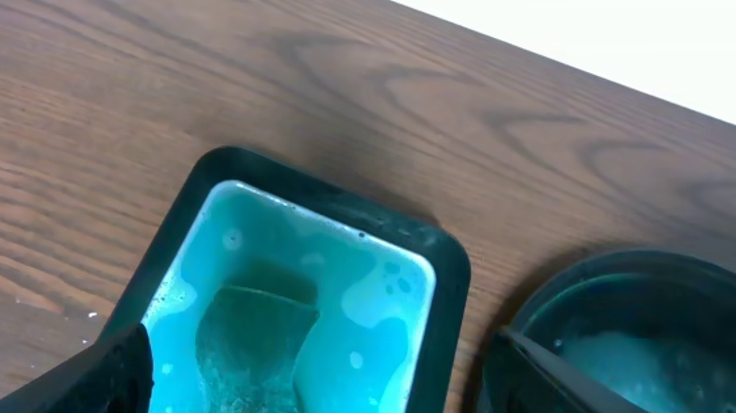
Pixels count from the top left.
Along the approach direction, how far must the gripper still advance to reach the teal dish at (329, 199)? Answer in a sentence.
It's 187 mm.

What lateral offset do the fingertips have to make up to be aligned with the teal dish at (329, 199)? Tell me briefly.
Maybe 7 mm to the right.

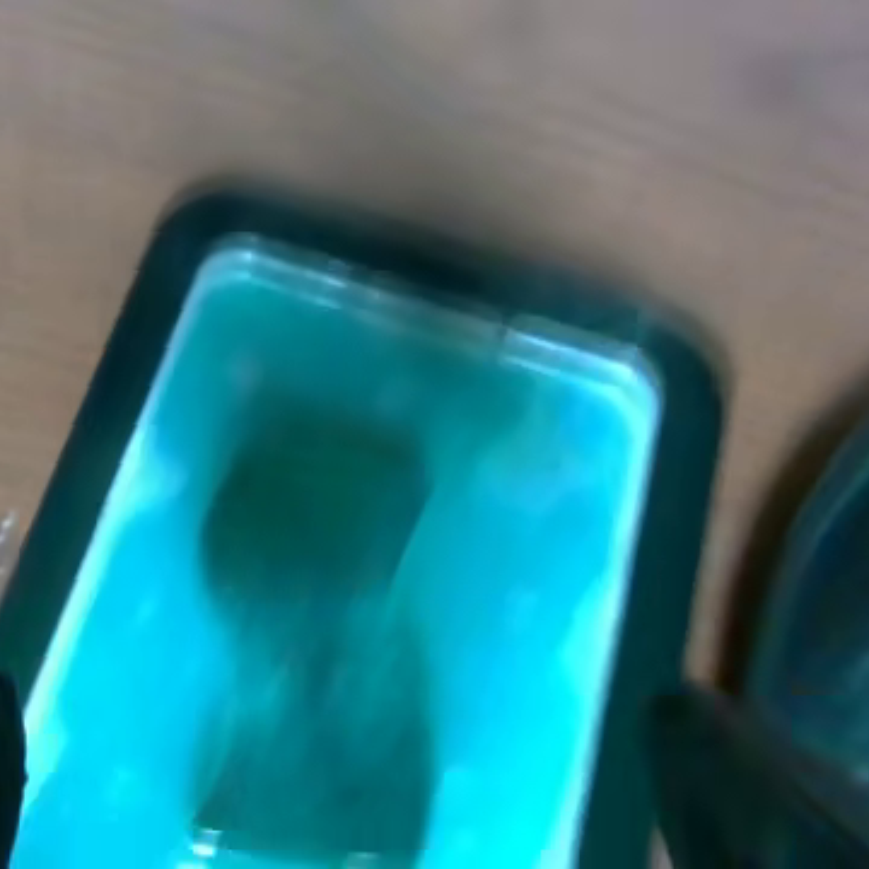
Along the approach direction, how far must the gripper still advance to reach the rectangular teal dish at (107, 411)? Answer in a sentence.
It's 159 mm.

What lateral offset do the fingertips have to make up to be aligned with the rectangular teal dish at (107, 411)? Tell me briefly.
Maybe 73 mm to the left.

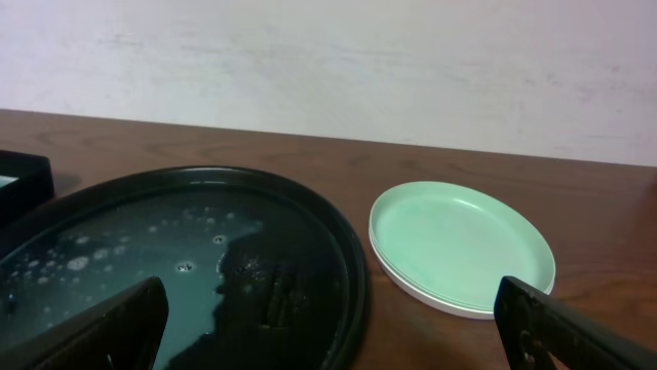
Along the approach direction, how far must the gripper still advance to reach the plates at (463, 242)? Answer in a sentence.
It's 243 mm.

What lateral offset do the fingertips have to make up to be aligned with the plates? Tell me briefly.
Maybe 154 mm to the right.

